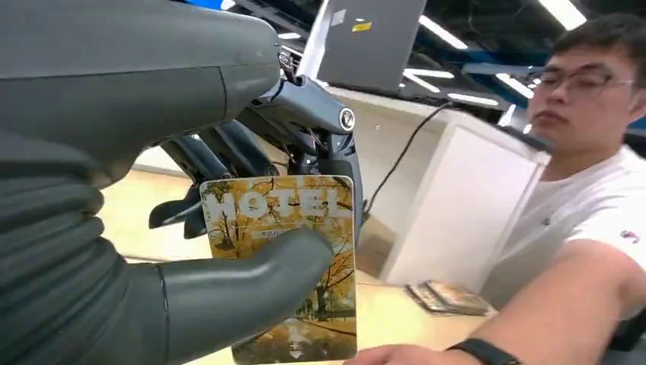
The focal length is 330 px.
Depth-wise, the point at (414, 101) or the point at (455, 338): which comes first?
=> The point at (455, 338)
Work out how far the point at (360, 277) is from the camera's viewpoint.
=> 44.1 cm
